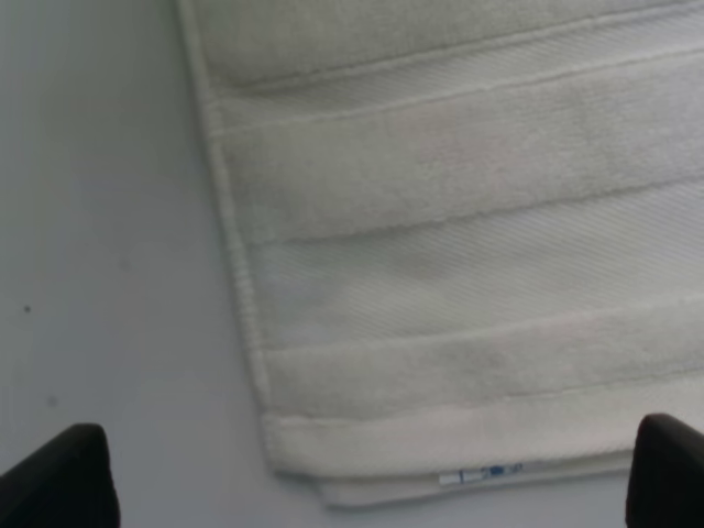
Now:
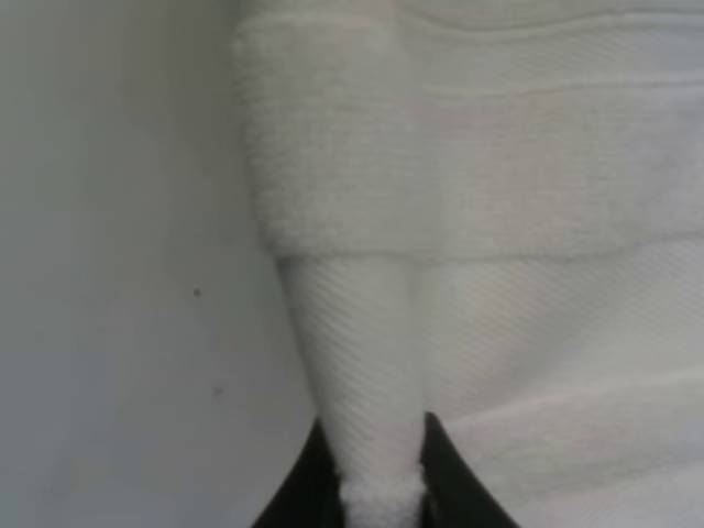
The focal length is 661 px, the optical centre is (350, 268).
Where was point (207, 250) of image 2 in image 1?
[49, 268]
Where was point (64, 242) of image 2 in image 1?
out of view
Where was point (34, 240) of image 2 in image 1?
out of view
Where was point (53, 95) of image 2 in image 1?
out of view
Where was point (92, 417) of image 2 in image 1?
out of view
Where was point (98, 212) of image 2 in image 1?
out of view
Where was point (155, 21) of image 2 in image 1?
out of view
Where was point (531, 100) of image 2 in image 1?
[312, 123]
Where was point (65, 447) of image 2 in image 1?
out of view
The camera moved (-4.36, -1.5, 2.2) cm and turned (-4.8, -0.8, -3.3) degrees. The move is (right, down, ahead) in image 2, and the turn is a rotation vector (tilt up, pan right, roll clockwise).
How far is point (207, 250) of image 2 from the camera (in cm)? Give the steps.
In image 1: (49, 268)
Lens distortion: small
Corrected for the turn = (49, 268) rotated by (4.8, 0.8, 3.3) degrees = (61, 196)
Disparity in x = 61 - 207 = -146 px
Pixels from centre = 61 - 350 = -289 px
Depth = (focal length * move right - pixels from centre * move ahead) / disparity = (661 * (-4.36) - (-289) * 2.2) / (-146) = (-2881.96 - (-635.8)) / (-146) = -2246.16 / (-146) = 15.4 cm
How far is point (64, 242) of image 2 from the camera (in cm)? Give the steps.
In image 1: out of view, so can't triangulate
Depth ~ 16.0 cm
